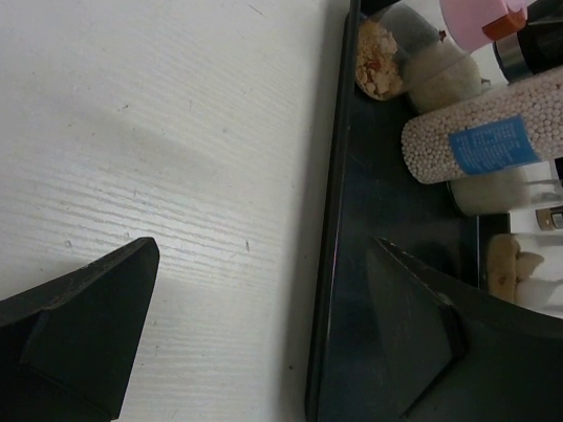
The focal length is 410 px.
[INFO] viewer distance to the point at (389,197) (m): 0.32
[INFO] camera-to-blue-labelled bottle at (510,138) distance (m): 0.28
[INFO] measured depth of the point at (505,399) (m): 0.06
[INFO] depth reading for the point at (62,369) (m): 0.08
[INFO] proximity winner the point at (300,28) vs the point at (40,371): point at (40,371)
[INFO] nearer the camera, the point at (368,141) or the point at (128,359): point at (128,359)
